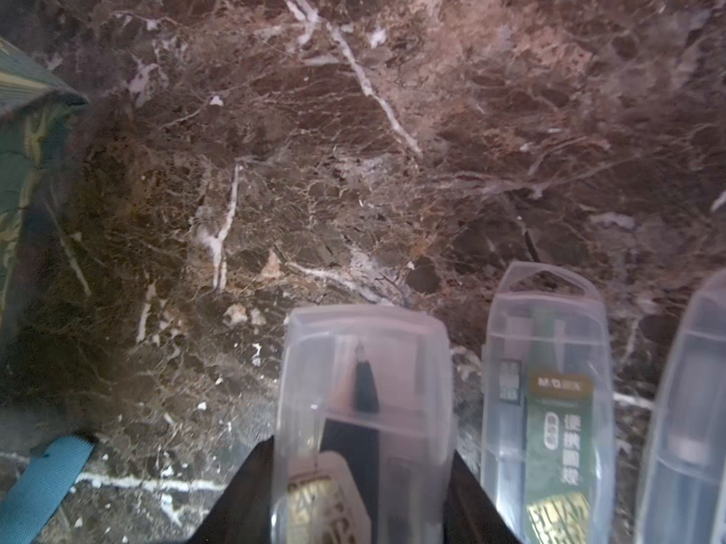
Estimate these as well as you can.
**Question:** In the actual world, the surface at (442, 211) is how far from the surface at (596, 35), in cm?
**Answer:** 9.1 cm

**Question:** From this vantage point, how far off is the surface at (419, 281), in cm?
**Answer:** 15.3 cm

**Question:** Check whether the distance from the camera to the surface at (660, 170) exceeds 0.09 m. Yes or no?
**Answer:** yes

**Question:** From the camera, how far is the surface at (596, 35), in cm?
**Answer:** 13.6 cm

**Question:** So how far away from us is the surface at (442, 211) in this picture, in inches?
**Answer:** 5.9 in

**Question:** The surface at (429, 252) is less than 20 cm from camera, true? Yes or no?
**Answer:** yes

